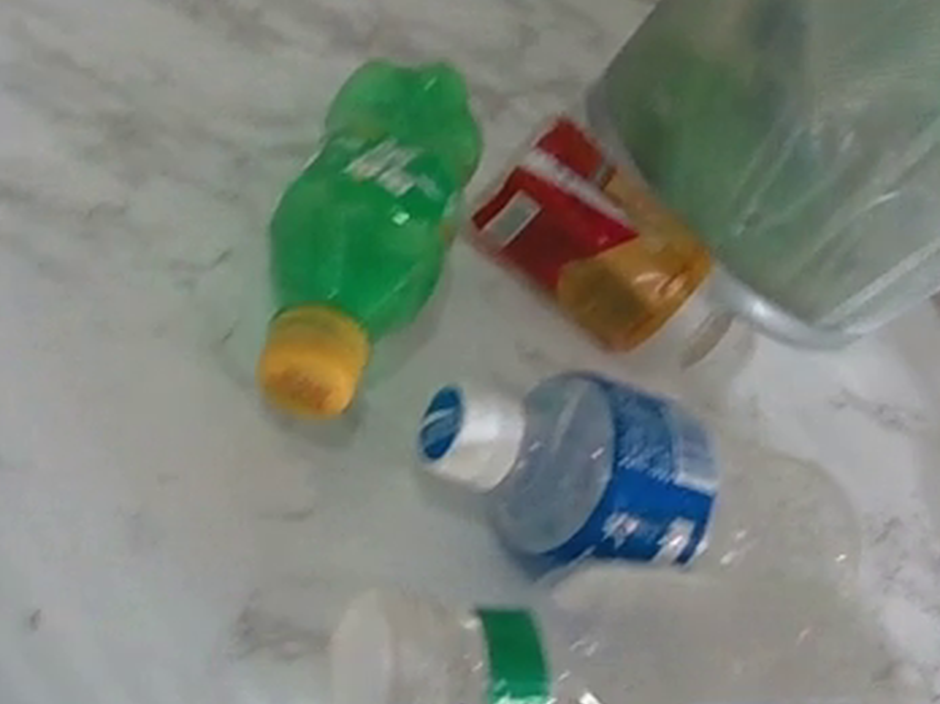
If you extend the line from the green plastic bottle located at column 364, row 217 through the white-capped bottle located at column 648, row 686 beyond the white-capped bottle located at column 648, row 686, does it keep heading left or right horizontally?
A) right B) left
A
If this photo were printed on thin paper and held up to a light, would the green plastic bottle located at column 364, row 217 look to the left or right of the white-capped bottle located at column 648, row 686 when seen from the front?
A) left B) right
A
